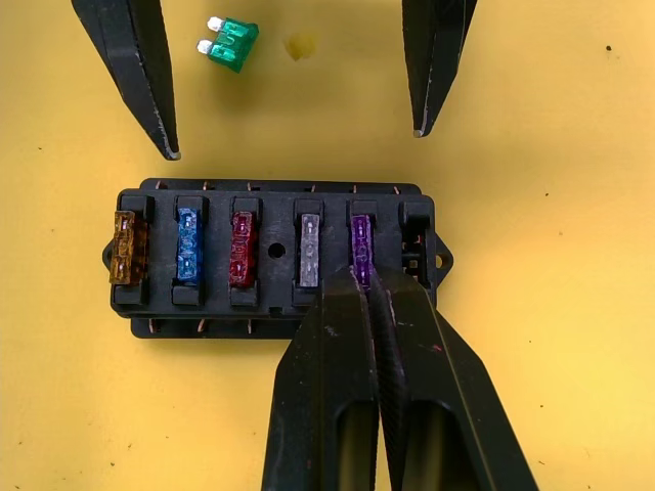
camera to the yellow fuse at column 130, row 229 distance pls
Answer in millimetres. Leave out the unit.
104
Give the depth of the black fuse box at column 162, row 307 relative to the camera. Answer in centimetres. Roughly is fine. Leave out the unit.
11
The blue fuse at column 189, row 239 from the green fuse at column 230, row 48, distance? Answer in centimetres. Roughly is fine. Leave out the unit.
8
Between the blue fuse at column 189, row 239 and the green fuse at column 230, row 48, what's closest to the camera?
blue fuse
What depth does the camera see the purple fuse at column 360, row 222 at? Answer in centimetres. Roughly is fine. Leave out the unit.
11
